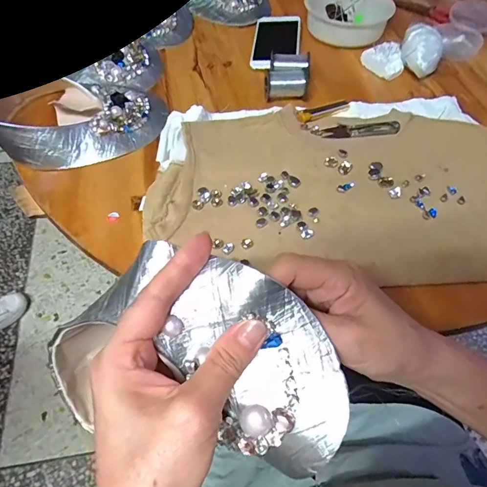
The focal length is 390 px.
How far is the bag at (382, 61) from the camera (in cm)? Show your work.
Edge pixels: (360, 61), (402, 61)
Physical span parallel to the image plane ≈ 6.8 cm
Apparent span = 402 - 360 = 42 px
Distance from the camera = focal length · physical span / apparent span = 390 · 6.8 / 42 = 63.1 cm
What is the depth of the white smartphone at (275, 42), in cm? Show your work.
Edge pixels: (268, 16), (268, 69)
Physical span parallel to the image plane ≈ 8.7 cm
Apparent span = 69 - 16 = 53 px
Distance from the camera = focal length · physical span / apparent span = 390 · 8.7 / 53 = 64.0 cm
